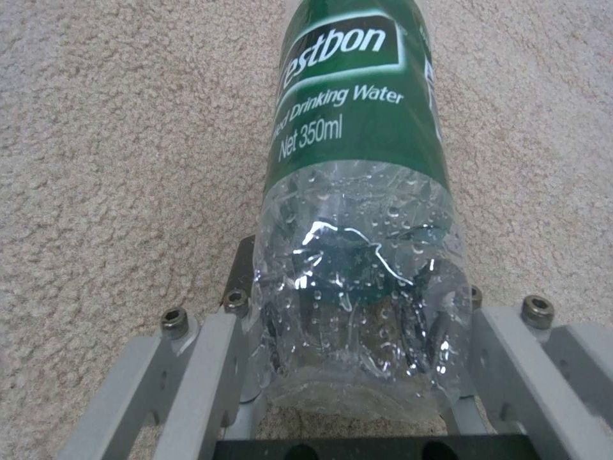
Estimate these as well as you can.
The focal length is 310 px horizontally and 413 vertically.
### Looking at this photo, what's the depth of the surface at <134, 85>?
Approximately 5.7 in.

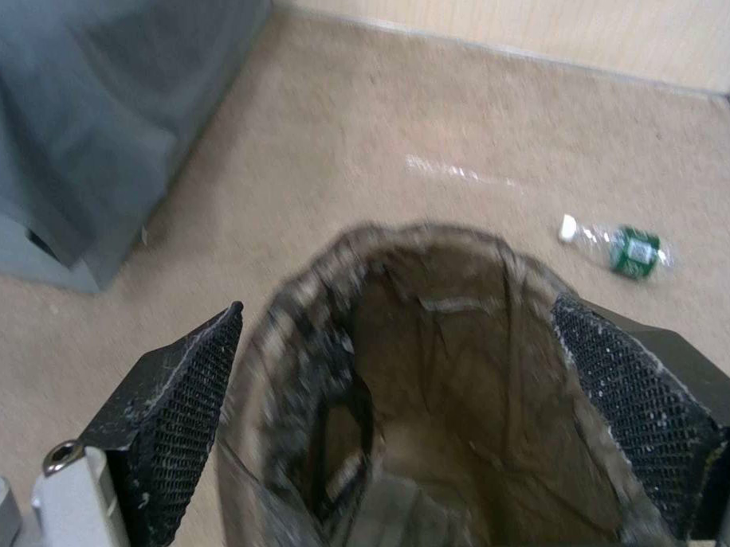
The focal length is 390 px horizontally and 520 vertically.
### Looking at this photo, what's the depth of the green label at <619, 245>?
Approximately 25.1 in.

